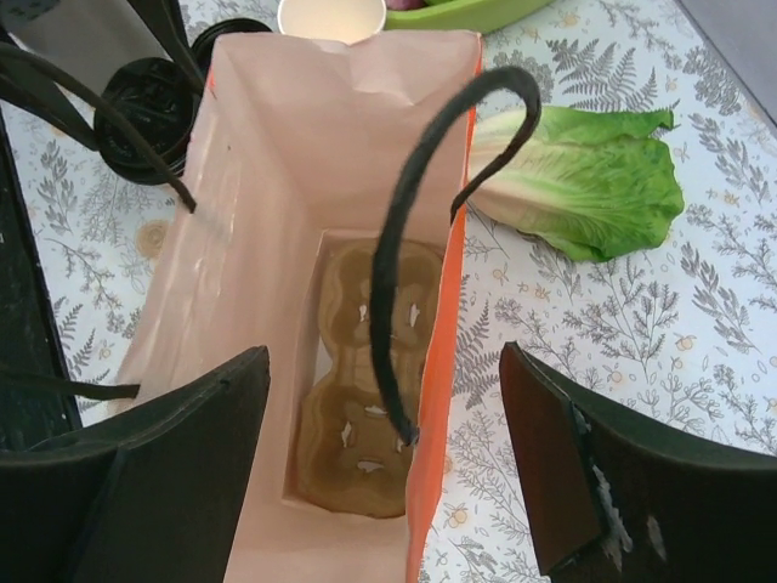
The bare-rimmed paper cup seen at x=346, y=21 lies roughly 13.3 in from the fingertips.
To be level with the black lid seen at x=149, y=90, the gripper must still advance 9.0 in.
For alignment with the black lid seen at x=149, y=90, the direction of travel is left.
